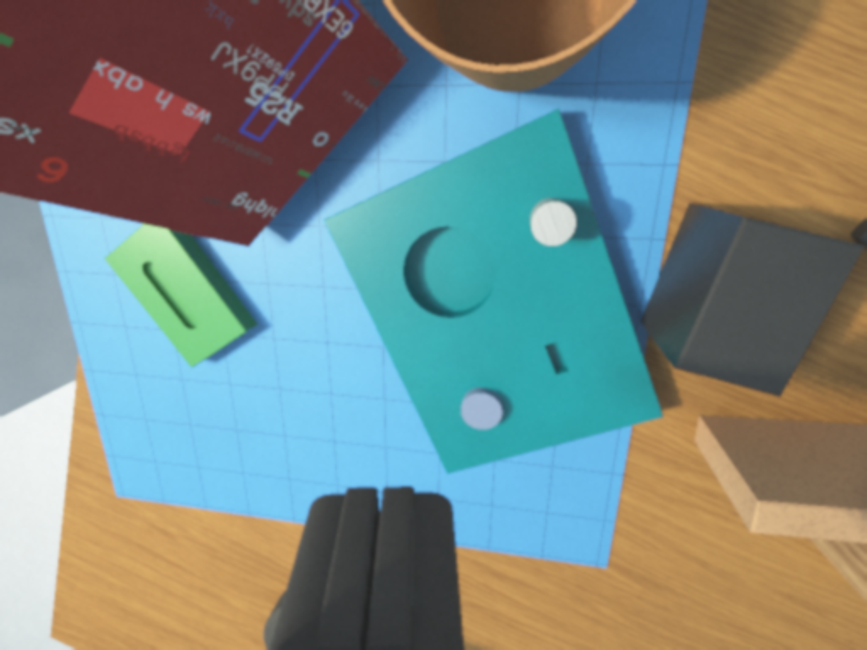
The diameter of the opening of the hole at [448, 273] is 4.6 cm.
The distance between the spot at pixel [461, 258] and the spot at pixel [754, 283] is 12.5 cm.
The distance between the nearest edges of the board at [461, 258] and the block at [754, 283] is 0.5 cm.
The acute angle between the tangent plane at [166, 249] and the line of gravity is 90 degrees.
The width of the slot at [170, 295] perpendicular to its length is 1.0 cm.
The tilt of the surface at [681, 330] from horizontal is 89 degrees.
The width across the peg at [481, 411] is 2.1 cm.
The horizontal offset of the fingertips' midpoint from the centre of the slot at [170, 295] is 16.6 cm.
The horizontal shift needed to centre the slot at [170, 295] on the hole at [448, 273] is 16.2 cm.
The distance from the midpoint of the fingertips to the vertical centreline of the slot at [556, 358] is 5.3 cm.
